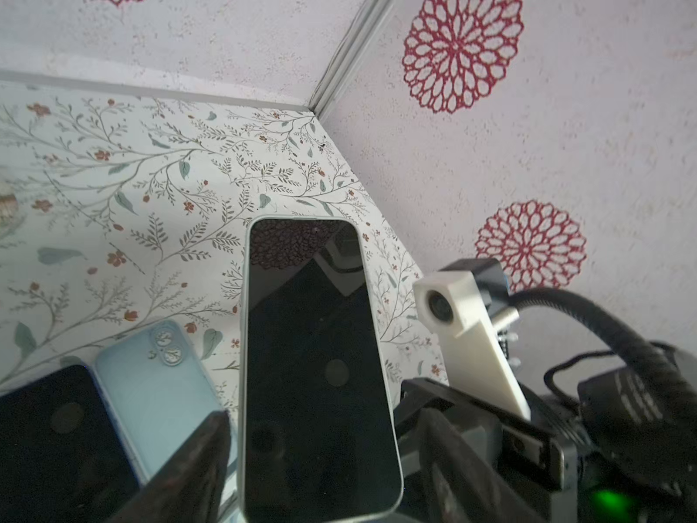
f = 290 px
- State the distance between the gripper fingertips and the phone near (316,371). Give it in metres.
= 0.051
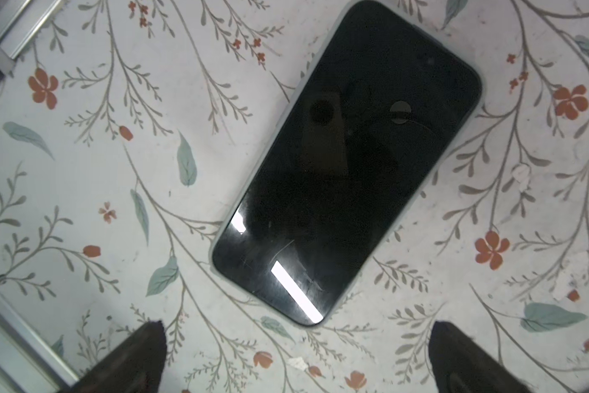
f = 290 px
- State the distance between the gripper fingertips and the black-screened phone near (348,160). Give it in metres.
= 0.072
